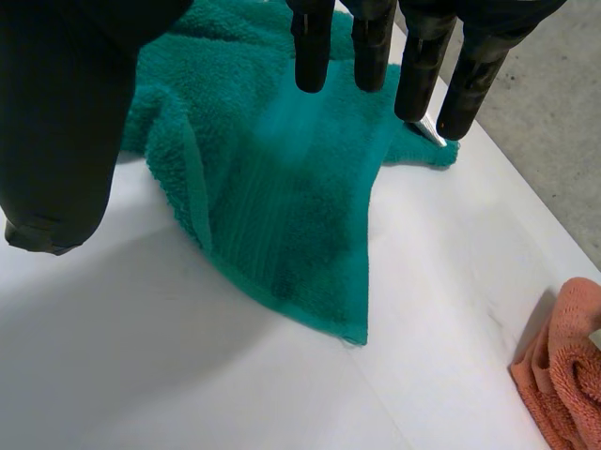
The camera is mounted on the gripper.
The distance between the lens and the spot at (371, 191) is 29.3cm.
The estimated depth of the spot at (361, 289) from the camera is 22.5cm.
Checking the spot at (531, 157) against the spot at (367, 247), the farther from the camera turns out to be the spot at (531, 157).
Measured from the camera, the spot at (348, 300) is 21.6cm away.
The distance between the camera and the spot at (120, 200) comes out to 16.9cm.
